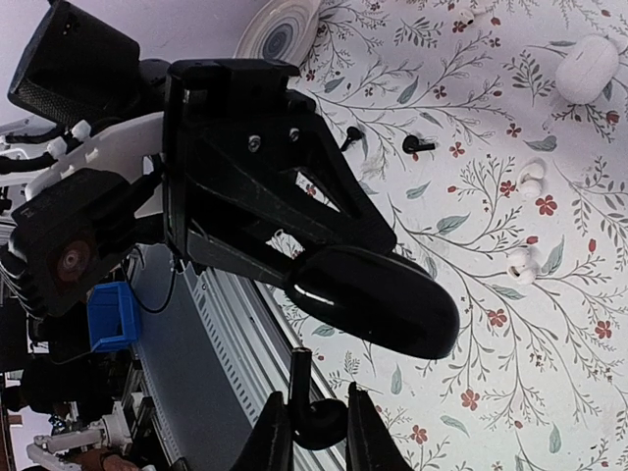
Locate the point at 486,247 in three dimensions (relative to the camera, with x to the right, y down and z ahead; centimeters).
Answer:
(13.8, 1.1, 24.6)

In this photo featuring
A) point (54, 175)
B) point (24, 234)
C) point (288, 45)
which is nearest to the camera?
point (24, 234)

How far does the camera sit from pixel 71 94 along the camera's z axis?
0.134 m

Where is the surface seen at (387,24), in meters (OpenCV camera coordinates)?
(0.084, -0.245, 0.333)

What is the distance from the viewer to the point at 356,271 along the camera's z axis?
88 millimetres

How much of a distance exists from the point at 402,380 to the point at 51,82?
342 millimetres

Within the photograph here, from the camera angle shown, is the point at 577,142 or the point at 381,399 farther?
the point at 381,399

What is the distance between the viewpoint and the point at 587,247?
0.620ft

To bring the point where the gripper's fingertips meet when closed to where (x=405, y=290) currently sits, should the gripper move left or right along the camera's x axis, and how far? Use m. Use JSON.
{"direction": "right", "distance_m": 0.022}

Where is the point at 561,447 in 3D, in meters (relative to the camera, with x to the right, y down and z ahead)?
(0.191, 0.166, 0.173)

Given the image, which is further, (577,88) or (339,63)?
(339,63)

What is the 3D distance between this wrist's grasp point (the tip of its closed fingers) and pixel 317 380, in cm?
28.1

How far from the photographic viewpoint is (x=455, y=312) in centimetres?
8.6

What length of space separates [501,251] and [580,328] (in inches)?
3.49

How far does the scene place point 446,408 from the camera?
9.76 inches

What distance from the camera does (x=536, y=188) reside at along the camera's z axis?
21.1cm

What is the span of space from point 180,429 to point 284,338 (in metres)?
0.425

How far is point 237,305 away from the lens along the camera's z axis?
18.35 inches

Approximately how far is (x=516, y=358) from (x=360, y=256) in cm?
21.2

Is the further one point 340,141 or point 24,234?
point 340,141

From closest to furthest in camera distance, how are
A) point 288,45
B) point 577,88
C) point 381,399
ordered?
point 577,88
point 381,399
point 288,45

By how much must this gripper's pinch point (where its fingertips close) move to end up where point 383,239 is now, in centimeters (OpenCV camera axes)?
(2.2, -5.0, 1.9)

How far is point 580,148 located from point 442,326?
0.222 meters

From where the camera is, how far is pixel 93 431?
2.475 feet

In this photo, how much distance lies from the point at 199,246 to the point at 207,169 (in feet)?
0.128

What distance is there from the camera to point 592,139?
0.618ft

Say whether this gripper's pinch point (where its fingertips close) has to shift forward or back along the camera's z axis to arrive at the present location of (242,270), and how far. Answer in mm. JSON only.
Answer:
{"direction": "forward", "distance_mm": 41}
